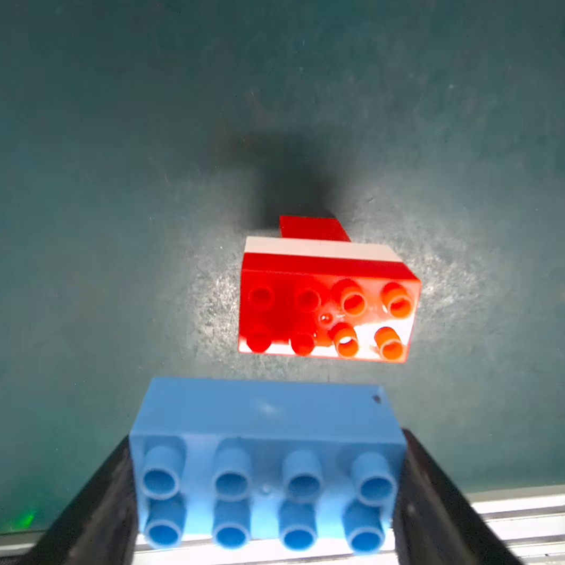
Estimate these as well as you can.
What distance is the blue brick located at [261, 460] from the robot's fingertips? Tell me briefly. Measured at the fingertips, my distance to the blue brick located at [261, 460] is 0.020 m.
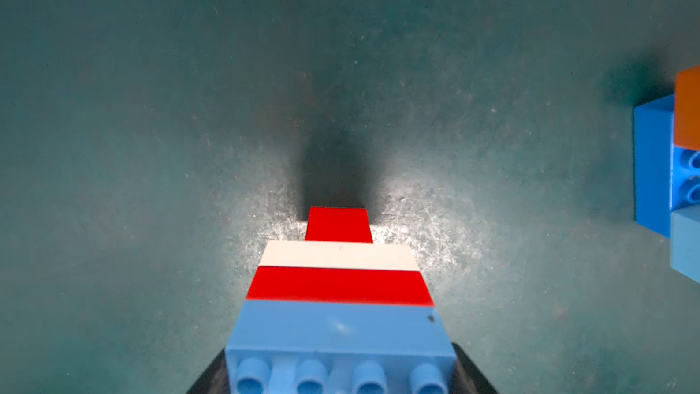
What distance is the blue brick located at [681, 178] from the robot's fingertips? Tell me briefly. Measured at the fingertips, my distance to the blue brick located at [681, 178] is 0.176 m.
